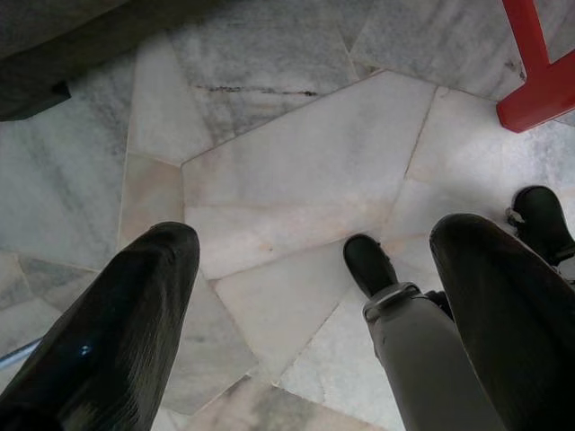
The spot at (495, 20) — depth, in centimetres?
59.9 cm
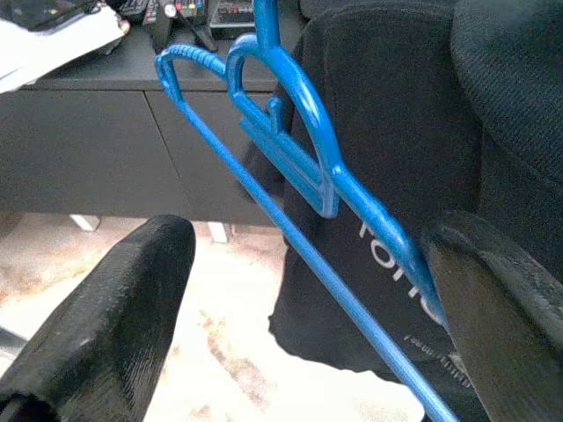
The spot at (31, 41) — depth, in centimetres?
49.6 cm
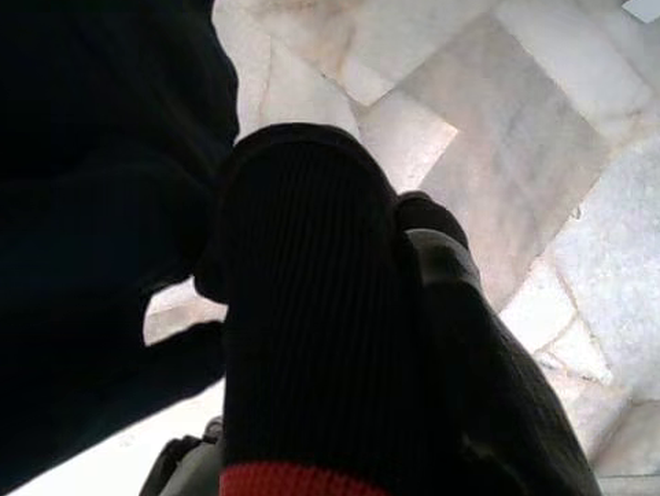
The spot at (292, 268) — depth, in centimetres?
6.1 cm
